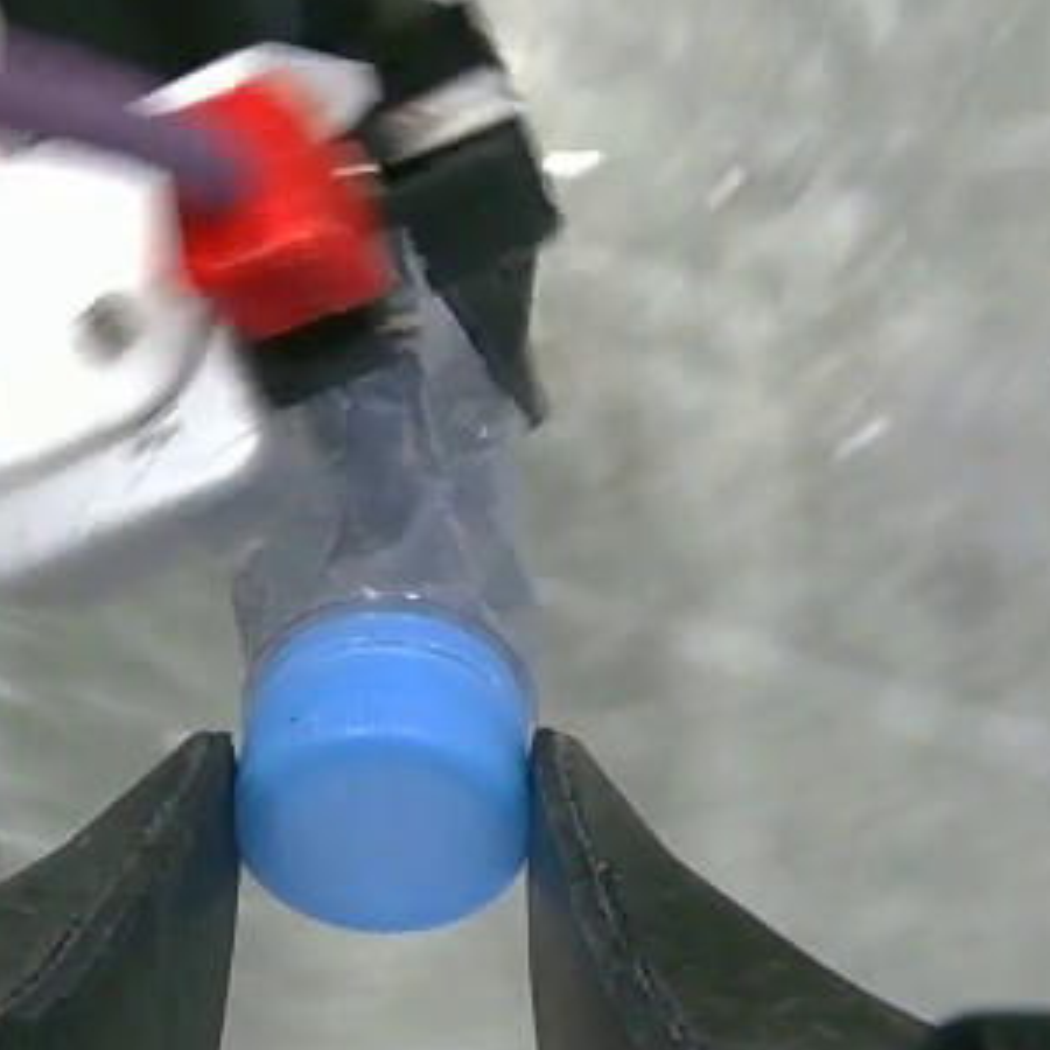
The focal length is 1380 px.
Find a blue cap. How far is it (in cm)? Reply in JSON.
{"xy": [390, 719], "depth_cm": 13.2}
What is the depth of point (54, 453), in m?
0.150
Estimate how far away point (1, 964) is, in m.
0.085
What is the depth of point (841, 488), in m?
0.445
